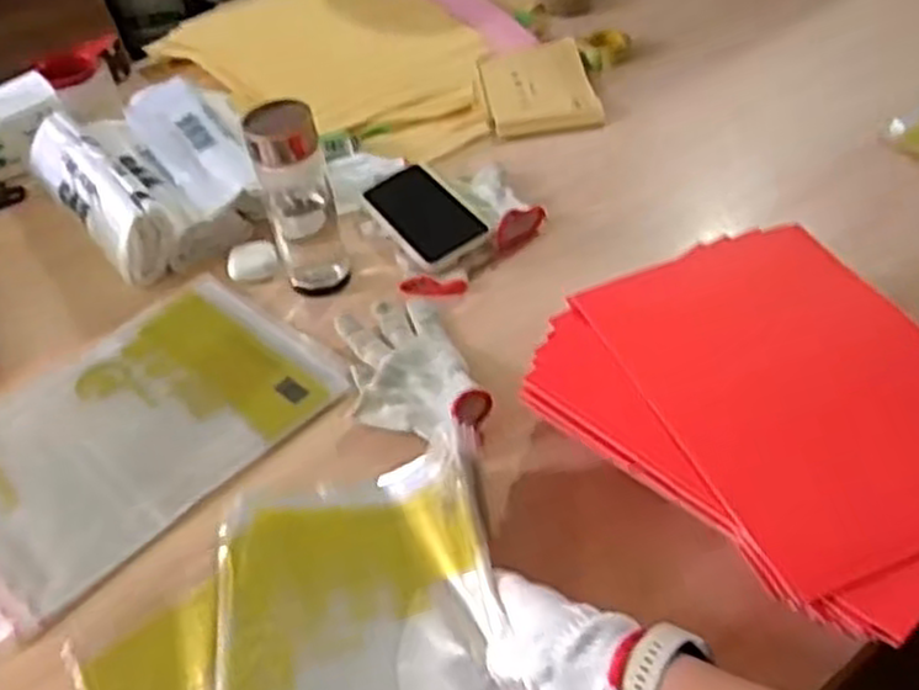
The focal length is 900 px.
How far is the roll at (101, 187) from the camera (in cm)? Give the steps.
Opposite edges: (40, 123), (168, 270)
Actual size ≈ 21.9 cm
Size in the image = √((168 - 40)² + (270 - 123)²) = 195 px
Distance from the camera = focal length × actual size / size in the image = 900 × 21.9 / 195 = 101.1 cm
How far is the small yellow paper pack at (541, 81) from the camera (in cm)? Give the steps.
Opposite edges: (487, 105), (590, 80)
Actual size ≈ 13.4 cm
Size in the image = √((590 - 487)² + (105 - 80)²) = 106 px
Distance from the camera = focal length × actual size / size in the image = 900 × 13.4 / 106 = 113.8 cm
